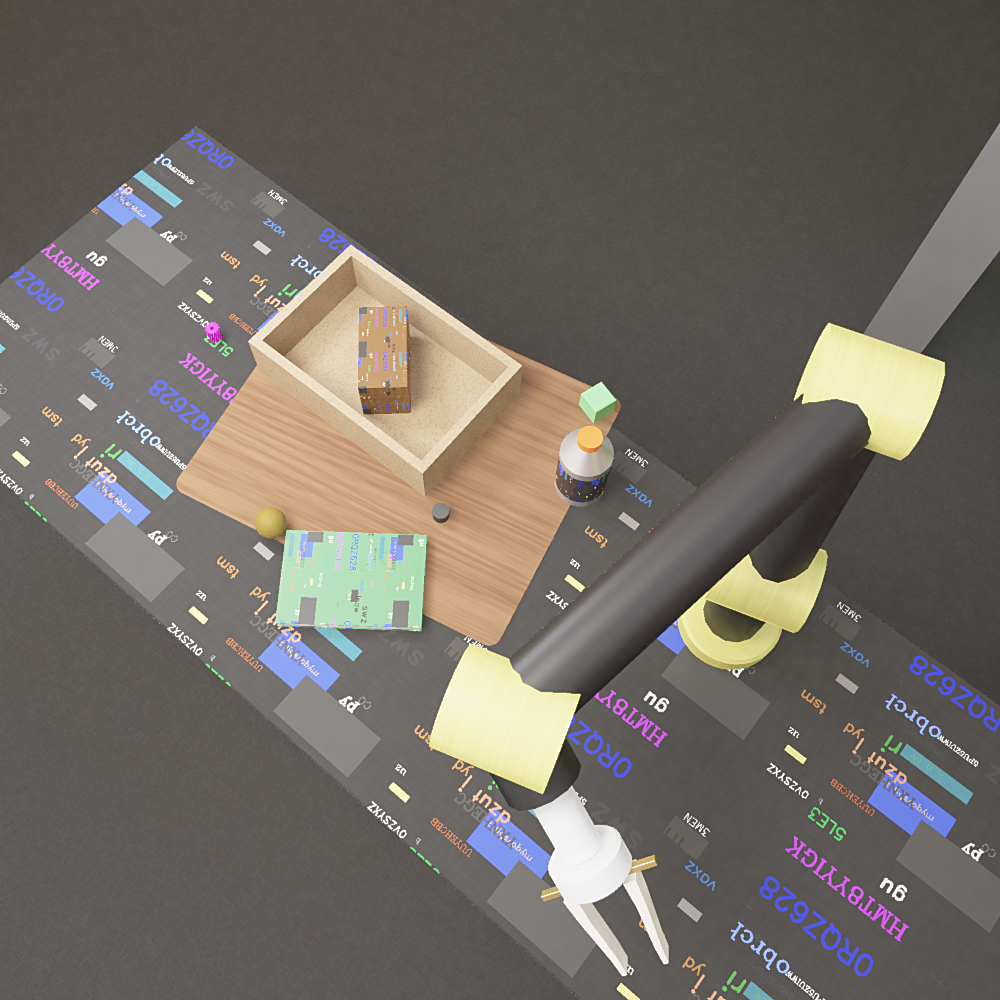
Query: Which one is closer up, the ball at (270, 522) or the surface at (549, 265)?
A) the surface at (549, 265) B) the ball at (270, 522)
Result: B)
Query: Find out if the cube at (597, 402) is farther than 8 ft from the camera
A) Yes B) No
Result: B)
Query: I'd like the distance from the camera to the bottle at (583, 466).
A) 0.6 ft B) 4.1 ft C) 2.2 ft D) 1.1 ft
Result: B)
Query: Depth to the cap at (440, 512), please.
A) 2.1 ft B) 4.3 ft
Result: B)
Query: I want to know how far the surface at (697, 622) is from the camera.
A) 4.1 ft B) 5.8 ft C) 8.4 ft
Result: A)
Query: The surface at (682, 177) is further than the surface at (338, 550) by how much?
A) 6.6 ft B) 4.4 ft
Result: B)
